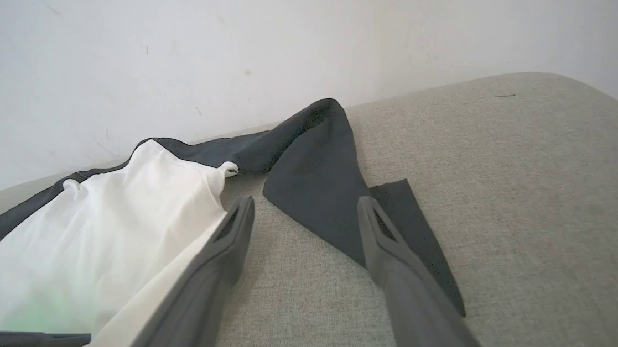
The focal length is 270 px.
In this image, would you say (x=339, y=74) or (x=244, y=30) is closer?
(x=244, y=30)

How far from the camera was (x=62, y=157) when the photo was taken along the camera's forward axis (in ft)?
2.04

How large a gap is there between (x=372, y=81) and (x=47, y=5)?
0.55 metres

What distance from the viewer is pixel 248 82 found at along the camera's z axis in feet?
1.58

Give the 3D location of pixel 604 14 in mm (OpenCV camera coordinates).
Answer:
(443, -239, 380)

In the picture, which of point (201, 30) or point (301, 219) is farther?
point (201, 30)

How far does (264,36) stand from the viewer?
430 millimetres

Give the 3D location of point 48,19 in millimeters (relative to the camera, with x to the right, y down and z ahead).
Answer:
(-432, -256, 421)

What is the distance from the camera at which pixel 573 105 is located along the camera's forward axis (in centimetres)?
26.5

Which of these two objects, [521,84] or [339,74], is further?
[339,74]

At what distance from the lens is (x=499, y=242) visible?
167 mm

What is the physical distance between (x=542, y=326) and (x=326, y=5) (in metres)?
0.43

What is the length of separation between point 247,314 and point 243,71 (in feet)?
1.34

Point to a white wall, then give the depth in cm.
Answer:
(230, 38), 43.6 cm

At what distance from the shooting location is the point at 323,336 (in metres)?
0.15

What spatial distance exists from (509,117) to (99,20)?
23.29 inches

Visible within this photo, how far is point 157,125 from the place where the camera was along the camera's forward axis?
21.75 inches

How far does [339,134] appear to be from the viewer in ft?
0.90
